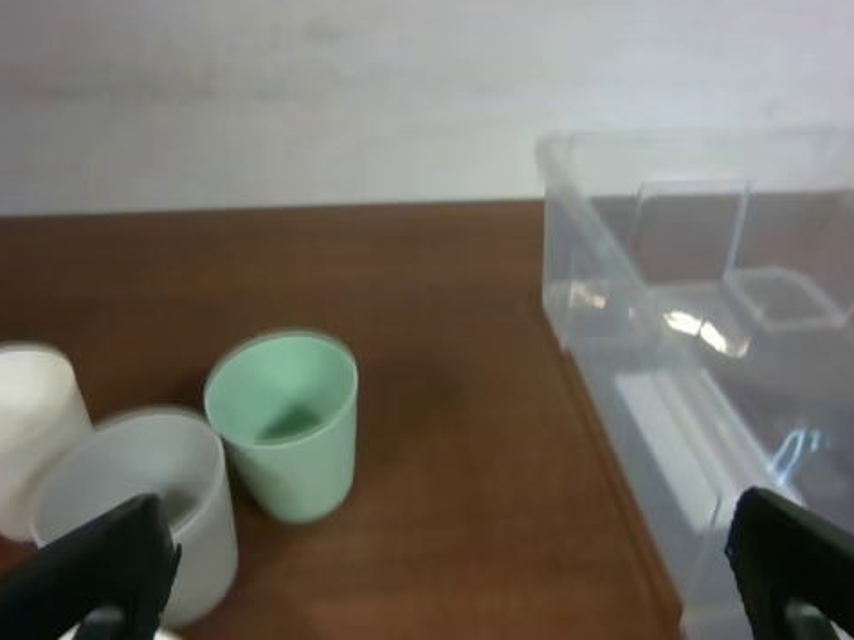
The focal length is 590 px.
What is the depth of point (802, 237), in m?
0.52
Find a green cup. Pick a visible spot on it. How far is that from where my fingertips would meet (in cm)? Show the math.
Where the fingertips would meet: pixel (452, 524), depth ≈ 9.5 cm
Green cup: pixel (281, 388), depth ≈ 34.1 cm
Forward = object depth - fingertip depth = 34.1 - 9.5 = 24.6 cm
Right of the fingertips ≈ -10.2 cm
Down from the fingertips ≈ 0.8 cm
Total distance = sqrt(forward^2 + right^2 + down^2) = sqrt(24.6^2 + (-10.2)^2 + 0.8^2) = 26.6 cm
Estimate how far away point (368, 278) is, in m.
0.52
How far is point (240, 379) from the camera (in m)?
0.32
